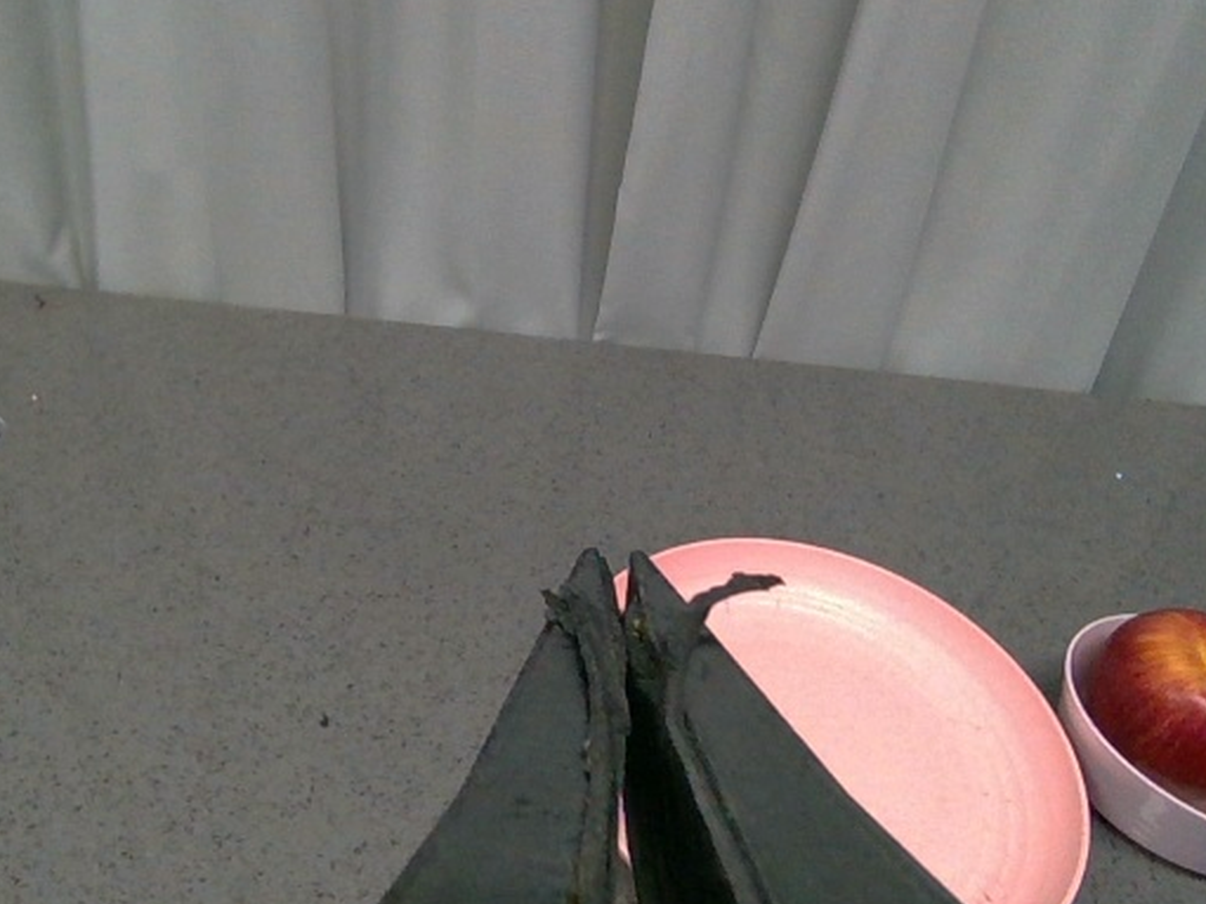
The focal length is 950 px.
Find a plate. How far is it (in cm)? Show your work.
Location: (916, 709)
Edges: (744, 539), (1081, 876)
Size in the image = √((1081 - 744)² + (876 - 539)²) = 477 px
Physical size ≈ 20.6 cm
Depth = focal length · physical size / size in the image = 950 · 20.6 / 477 = 41.0 cm
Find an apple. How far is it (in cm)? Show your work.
Location: (1178, 692)
Edges: (1176, 610), (1176, 784)
Size in the image = 784 - 610 = 174 px
Physical size ≈ 7.4 cm
Depth = focal length · physical size / size in the image = 950 · 7.4 / 174 = 40.4 cm
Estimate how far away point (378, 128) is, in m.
0.680
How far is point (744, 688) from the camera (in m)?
0.078
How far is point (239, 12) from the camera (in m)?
0.639
